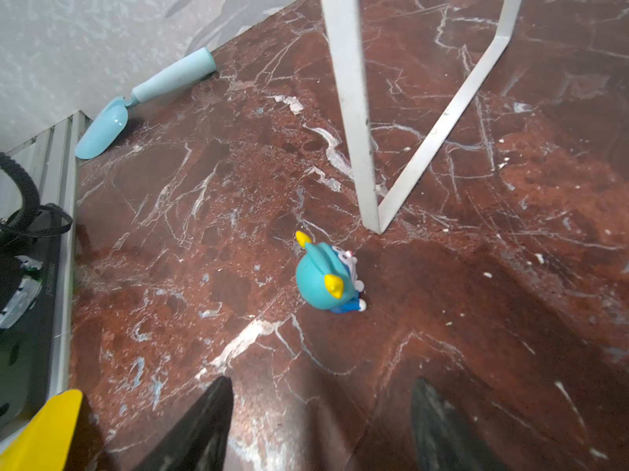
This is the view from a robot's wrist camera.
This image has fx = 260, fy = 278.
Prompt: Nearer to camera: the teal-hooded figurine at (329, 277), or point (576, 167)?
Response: The teal-hooded figurine at (329, 277).

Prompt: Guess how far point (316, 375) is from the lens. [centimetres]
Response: About 13.2 cm.

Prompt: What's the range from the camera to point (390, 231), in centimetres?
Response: About 16.1 cm.

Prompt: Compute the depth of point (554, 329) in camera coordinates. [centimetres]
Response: About 11.5 cm.

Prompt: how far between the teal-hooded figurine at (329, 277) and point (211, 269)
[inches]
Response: About 4.4 in.

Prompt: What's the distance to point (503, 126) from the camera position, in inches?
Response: About 7.0 in.

